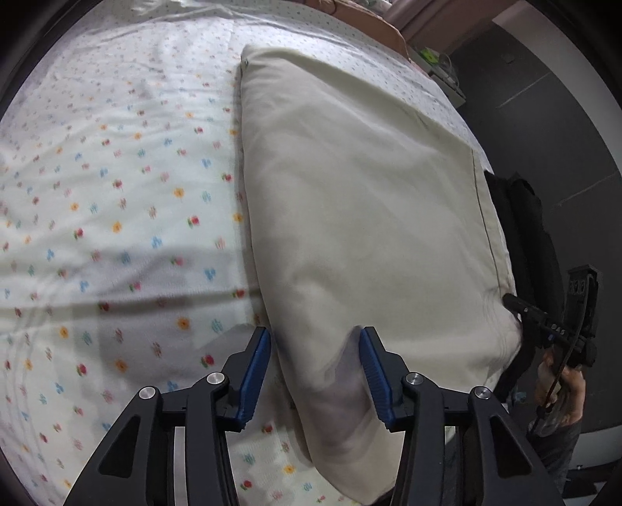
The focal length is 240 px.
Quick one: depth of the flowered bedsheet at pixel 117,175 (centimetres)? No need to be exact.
12 centimetres
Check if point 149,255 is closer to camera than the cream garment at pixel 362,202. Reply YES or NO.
YES
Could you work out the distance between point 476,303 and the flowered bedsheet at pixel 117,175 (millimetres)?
337 millimetres
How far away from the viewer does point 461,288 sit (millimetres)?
194 millimetres
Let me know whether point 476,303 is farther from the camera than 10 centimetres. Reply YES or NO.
YES
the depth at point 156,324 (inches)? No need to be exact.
4 inches
